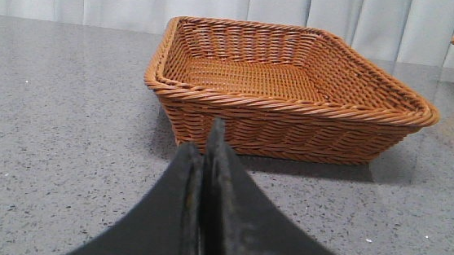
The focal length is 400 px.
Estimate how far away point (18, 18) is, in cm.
77.7
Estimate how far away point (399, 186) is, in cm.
33.4
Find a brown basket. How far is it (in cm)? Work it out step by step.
Pixel: (337, 112)
Opposite edges: (145, 76), (434, 108)
Apparent size = √((434 − 145)² + (108 − 76)²) = 291 px
Actual size ≈ 23.6 cm
Distance from the camera = focal length × actual size / apparent size = 400 × 23.6 / 291 = 32.4 cm
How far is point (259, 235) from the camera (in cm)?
7.0
